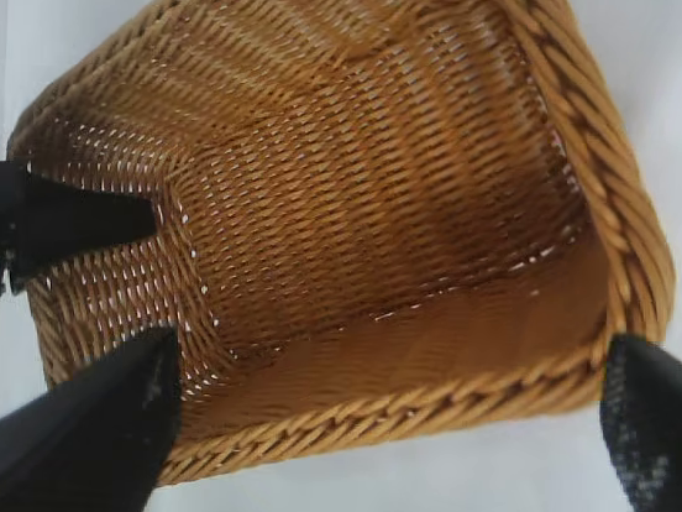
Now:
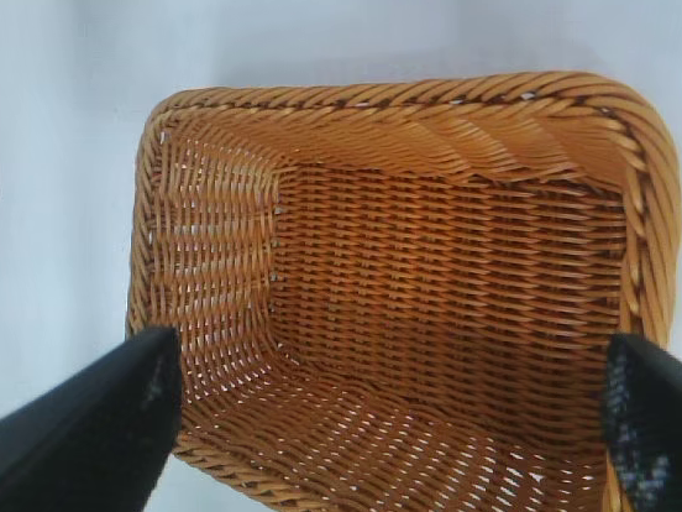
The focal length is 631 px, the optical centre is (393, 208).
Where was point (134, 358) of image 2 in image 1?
on the gripper
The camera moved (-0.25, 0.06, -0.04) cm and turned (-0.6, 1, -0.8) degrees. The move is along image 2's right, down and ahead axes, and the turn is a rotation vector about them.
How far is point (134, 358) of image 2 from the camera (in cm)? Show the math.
Same point in image 1: it moves with the camera, so can't triangulate
Estimated depth ≈ 10.2 cm
